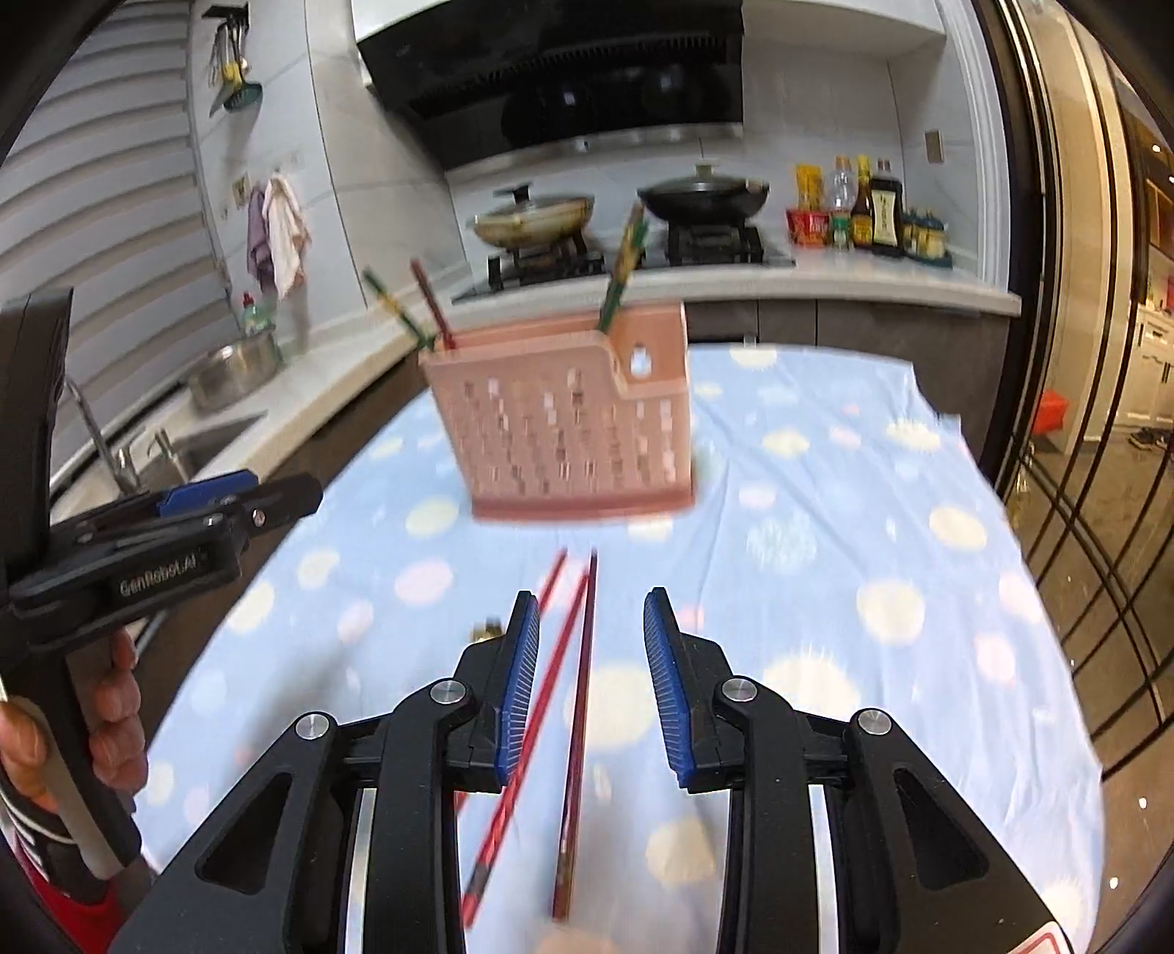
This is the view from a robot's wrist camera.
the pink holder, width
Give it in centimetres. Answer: 17.6
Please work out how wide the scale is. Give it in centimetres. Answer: Scale not visible.
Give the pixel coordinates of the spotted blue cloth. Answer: column 843, row 514
